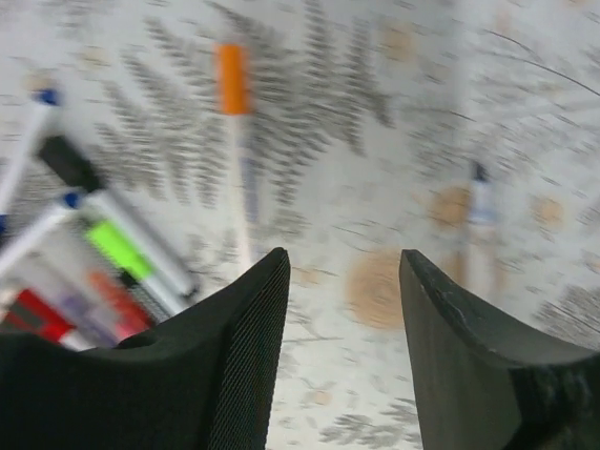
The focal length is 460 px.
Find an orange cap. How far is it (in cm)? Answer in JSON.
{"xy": [229, 53], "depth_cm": 20.3}
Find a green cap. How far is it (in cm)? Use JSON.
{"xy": [105, 239], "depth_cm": 22.6}
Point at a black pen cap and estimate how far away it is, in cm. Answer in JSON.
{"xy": [59, 155], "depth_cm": 21.6}
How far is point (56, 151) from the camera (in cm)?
21.6
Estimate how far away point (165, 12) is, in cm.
20.4
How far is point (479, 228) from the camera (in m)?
0.223
